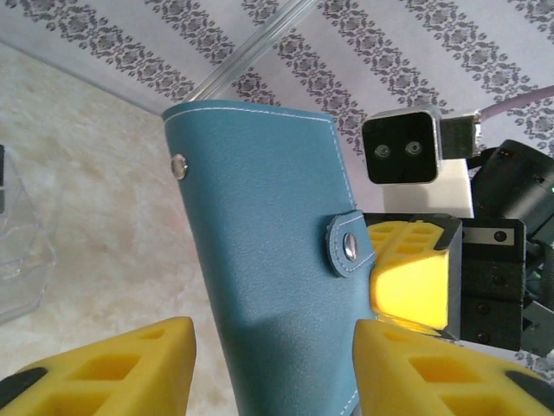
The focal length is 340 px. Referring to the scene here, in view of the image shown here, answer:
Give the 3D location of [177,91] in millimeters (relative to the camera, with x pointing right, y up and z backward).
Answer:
(-227, 290, -824)

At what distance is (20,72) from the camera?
46.5 centimetres

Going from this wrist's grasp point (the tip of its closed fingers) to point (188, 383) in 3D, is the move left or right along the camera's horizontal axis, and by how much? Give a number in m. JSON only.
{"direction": "left", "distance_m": 0.023}

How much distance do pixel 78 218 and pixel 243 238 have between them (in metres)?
0.357

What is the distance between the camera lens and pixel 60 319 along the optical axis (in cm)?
29.0

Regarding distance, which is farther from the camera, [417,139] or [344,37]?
[344,37]

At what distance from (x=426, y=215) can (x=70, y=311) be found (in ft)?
0.994

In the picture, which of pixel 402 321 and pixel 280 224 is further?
pixel 402 321

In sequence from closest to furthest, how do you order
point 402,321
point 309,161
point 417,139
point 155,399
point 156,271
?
point 155,399 → point 309,161 → point 402,321 → point 417,139 → point 156,271

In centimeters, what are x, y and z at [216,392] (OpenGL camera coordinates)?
(-6.3, -20.8, -38.9)

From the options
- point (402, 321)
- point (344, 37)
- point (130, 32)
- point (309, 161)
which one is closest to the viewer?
point (309, 161)

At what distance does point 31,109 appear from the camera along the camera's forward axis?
43.4 cm

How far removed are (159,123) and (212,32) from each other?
0.230m

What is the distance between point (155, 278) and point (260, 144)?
370 mm

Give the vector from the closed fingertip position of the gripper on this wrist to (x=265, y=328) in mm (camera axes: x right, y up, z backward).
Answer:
(-2, 2, -1)

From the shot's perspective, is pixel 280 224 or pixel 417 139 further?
pixel 417 139

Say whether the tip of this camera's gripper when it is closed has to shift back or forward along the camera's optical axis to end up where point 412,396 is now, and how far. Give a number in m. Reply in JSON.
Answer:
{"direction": "back", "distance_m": 0.036}

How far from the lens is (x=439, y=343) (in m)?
0.075

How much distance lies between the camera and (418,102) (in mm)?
685

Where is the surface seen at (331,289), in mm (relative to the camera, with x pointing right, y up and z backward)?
(21, -27, -117)

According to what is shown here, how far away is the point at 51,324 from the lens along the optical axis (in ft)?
0.923

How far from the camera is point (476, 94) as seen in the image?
650 millimetres

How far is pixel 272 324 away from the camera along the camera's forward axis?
0.315ft

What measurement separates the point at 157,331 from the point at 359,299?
0.252 ft

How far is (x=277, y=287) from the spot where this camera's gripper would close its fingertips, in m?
0.013

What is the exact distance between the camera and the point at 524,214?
0.759ft

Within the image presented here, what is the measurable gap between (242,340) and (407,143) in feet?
0.504
